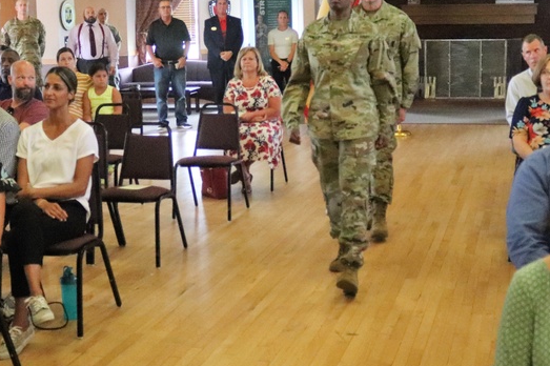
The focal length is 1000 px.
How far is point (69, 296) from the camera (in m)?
4.637
